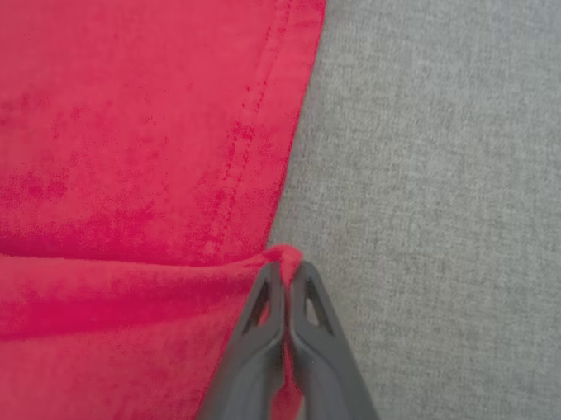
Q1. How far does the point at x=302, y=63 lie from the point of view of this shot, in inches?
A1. 5.3 in

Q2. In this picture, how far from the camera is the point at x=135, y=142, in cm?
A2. 12.5 cm

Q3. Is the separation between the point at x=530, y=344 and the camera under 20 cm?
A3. Yes

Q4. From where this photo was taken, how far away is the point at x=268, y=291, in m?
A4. 0.093 m

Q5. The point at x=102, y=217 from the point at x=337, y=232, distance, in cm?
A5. 6.8 cm

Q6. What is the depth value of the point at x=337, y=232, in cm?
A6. 12.1 cm

